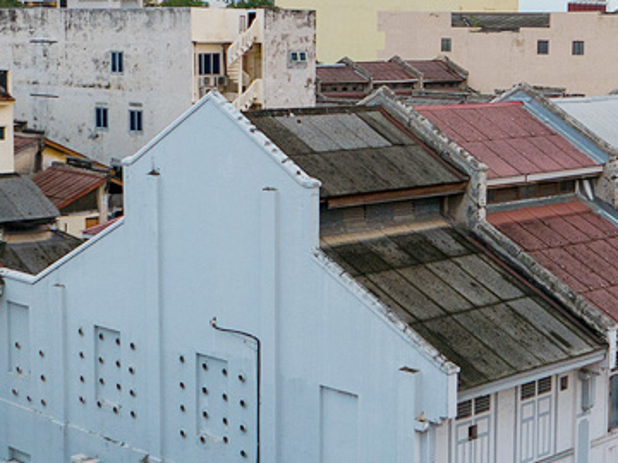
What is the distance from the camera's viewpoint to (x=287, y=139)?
3134cm

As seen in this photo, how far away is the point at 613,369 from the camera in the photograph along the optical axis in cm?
3153

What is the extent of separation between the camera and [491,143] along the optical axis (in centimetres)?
3587

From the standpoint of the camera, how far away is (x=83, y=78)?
229 feet

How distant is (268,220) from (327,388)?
11.1ft

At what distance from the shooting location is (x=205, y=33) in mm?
65853

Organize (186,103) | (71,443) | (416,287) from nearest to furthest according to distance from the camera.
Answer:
(416,287) < (71,443) < (186,103)

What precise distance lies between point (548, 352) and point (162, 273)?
27.8 ft

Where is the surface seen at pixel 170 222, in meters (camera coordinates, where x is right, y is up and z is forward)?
(-2.82, 0.19, 32.69)

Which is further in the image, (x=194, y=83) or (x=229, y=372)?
(x=194, y=83)

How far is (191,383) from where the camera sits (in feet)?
107

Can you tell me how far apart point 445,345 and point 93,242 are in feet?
31.3

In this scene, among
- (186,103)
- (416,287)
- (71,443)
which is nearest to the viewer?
(416,287)

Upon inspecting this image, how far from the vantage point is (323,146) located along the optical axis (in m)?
31.8

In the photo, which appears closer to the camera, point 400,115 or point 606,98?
point 400,115

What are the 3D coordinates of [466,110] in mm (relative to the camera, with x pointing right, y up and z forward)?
(3713, 2860, 37181)

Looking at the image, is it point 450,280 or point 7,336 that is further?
point 7,336

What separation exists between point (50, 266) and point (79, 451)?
4.27 metres

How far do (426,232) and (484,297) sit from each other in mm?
2503

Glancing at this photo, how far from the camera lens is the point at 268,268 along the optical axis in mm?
30300

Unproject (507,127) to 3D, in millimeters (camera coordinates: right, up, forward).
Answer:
(4692, 2458, 37181)

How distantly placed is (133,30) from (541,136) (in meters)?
33.0

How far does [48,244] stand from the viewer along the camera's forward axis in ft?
126
